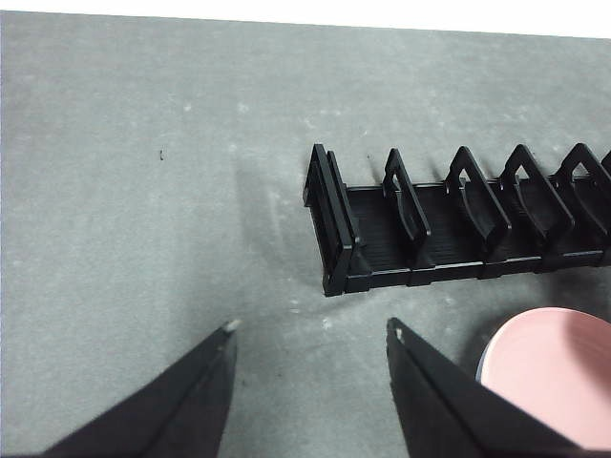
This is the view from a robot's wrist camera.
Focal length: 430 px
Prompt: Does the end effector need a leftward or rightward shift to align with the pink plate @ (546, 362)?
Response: Right

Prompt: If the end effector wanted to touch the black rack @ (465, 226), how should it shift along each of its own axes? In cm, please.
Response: 16.1 cm to the right, 8.8 cm down and 32.9 cm forward

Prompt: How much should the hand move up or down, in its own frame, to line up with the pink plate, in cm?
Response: 17.6 cm down

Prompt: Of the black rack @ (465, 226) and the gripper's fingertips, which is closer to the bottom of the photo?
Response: The gripper's fingertips

